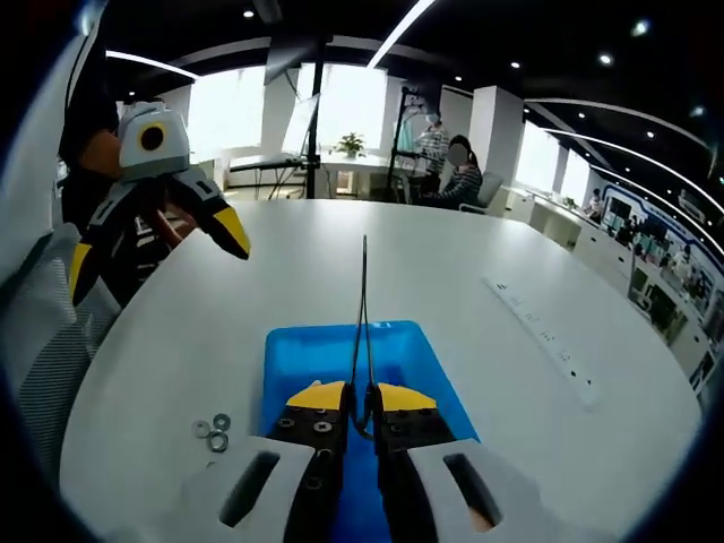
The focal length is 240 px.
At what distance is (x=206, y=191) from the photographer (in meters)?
0.167

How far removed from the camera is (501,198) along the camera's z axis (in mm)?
3365

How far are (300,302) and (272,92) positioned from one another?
4499 millimetres

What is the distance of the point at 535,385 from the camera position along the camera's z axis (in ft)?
0.626

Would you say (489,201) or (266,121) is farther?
(266,121)

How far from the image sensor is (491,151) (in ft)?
10.394

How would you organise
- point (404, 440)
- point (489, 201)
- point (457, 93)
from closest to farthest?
1. point (404, 440)
2. point (489, 201)
3. point (457, 93)

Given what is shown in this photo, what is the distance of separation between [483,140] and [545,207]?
5.832ft

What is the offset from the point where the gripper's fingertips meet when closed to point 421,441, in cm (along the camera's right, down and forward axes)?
(1.4, -0.9, -6.5)

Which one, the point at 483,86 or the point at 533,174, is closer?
the point at 483,86

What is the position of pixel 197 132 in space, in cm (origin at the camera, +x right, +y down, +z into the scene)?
(-302.9, -261.5, 298.3)

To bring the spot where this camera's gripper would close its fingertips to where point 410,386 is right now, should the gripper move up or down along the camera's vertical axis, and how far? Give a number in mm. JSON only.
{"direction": "down", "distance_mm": 32}

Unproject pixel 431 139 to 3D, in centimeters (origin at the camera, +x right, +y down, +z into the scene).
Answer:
(67.1, -134.8, 202.1)

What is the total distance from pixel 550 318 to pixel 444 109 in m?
4.527

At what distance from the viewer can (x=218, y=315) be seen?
240 mm

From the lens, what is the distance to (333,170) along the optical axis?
2.091 metres

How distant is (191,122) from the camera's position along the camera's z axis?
282.8 cm

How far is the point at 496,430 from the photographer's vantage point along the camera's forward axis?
0.152m

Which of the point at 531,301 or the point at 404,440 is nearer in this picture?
the point at 404,440

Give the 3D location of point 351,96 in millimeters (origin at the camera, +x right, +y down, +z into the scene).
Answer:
(-208, -3046, 3225)

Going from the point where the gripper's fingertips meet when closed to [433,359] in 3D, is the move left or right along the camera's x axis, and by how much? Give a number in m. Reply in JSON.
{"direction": "right", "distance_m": 0.047}

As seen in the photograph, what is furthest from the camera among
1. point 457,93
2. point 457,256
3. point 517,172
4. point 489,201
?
point 517,172

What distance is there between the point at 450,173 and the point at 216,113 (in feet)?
13.213

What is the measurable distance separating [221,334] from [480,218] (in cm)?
82.7

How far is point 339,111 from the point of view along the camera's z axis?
331.9 cm

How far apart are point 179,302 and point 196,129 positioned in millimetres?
4745

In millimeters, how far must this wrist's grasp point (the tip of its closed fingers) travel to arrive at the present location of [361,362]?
75
